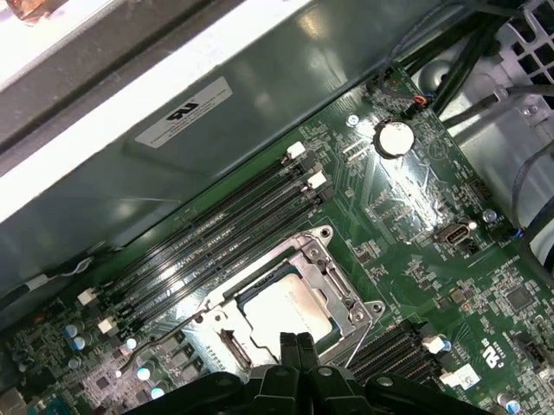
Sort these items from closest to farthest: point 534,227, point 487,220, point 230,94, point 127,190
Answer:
point 230,94 < point 127,190 < point 534,227 < point 487,220

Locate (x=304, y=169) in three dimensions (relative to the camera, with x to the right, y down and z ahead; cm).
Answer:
(1.5, -2.4, 19.0)

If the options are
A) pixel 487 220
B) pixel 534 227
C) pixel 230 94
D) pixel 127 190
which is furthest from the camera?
pixel 487 220

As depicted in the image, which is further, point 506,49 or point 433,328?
point 506,49

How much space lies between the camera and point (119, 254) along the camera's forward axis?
0.692 feet

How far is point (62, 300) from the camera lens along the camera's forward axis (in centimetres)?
21.4

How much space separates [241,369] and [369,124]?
0.549 ft

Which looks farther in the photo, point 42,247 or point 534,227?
point 534,227

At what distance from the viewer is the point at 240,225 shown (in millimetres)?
208

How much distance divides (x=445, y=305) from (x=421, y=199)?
0.066 metres

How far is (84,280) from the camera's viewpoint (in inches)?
8.34

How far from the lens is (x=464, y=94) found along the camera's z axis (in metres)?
0.223

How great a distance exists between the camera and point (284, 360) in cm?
13.2

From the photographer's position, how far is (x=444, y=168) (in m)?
0.207

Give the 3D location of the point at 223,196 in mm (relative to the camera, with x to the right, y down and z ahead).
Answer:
(-33, -9, 208)

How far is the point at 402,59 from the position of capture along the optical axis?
220mm

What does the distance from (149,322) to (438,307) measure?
178mm

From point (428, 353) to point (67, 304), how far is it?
222 millimetres

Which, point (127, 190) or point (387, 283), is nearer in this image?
point (127, 190)

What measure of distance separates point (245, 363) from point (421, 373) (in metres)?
0.106

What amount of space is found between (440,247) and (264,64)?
0.529ft

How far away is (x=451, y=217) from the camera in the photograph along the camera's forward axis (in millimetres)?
207

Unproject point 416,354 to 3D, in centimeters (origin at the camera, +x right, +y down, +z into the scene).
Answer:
(8.3, 8.5, 20.2)
